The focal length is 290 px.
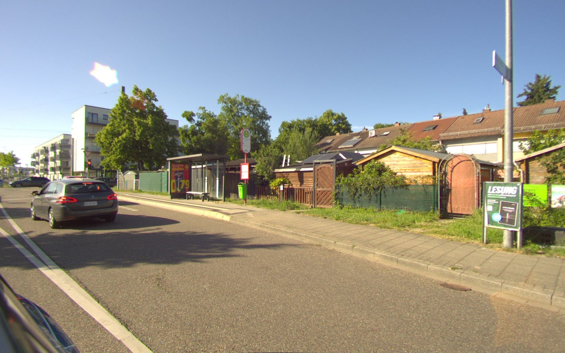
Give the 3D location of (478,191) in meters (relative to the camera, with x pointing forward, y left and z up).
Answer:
(9.01, -6.16, -0.47)

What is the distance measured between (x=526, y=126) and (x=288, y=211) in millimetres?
23551

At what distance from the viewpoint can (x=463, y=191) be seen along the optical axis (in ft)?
30.4

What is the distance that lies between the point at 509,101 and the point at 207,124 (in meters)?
33.8

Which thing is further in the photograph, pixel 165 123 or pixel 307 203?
pixel 165 123

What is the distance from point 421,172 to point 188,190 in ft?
42.8

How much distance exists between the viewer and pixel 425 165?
1058 cm

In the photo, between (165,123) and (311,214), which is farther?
(165,123)

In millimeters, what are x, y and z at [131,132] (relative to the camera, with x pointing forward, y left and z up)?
(32745, 16372, 4703)

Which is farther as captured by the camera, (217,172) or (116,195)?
(217,172)

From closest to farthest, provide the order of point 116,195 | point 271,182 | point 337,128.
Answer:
point 116,195
point 271,182
point 337,128

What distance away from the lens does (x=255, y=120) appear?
1639 inches

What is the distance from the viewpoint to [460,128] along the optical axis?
2910 centimetres

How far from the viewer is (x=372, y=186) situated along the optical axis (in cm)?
1108

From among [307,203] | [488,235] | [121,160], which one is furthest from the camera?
[121,160]

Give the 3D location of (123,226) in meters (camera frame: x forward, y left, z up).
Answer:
(9.46, 4.99, -1.59)

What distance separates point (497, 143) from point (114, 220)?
2933cm

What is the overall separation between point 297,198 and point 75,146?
69.6m

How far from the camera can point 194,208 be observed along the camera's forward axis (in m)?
12.8

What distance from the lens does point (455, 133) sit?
92.2 feet

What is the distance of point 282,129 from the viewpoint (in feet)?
162

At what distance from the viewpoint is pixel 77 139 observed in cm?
6471

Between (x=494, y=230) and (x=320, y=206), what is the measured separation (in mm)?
5640
